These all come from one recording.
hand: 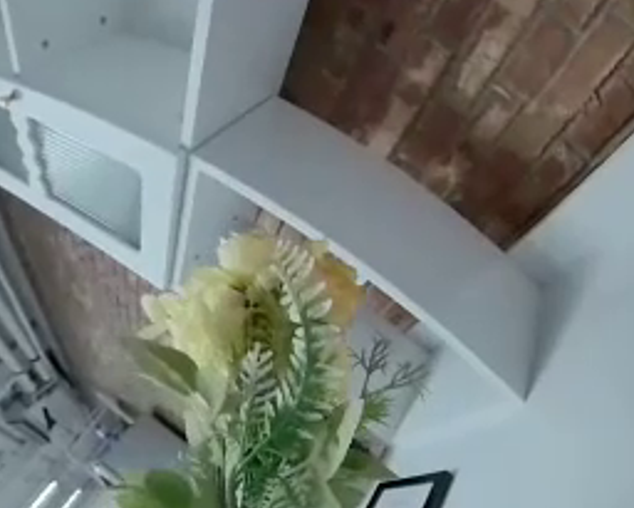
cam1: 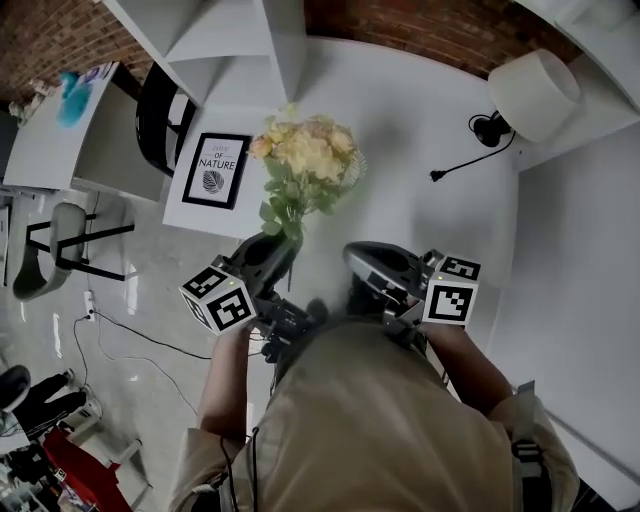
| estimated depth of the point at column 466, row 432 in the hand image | 48.2 centimetres |
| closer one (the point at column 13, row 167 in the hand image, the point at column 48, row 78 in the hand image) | the point at column 48, row 78 in the hand image |
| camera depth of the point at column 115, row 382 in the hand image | 227.8 centimetres |
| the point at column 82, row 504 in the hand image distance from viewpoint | 249.5 centimetres |
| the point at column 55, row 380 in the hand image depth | 263.3 centimetres |
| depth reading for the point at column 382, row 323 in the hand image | 76.7 centimetres |
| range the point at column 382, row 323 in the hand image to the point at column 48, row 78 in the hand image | 70.8 centimetres |
